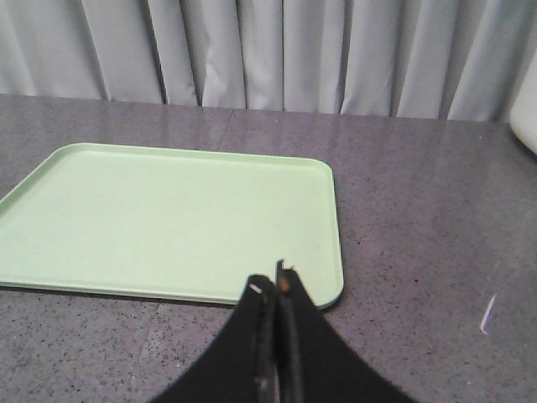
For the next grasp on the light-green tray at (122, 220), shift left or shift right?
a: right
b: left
b
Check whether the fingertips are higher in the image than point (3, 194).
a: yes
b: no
b
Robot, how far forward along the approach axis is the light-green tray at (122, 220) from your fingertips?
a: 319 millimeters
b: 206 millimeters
a
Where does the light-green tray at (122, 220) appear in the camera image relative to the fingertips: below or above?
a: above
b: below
a
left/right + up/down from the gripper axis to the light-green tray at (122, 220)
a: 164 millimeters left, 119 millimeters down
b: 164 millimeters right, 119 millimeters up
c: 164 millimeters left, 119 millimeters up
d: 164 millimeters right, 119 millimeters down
a
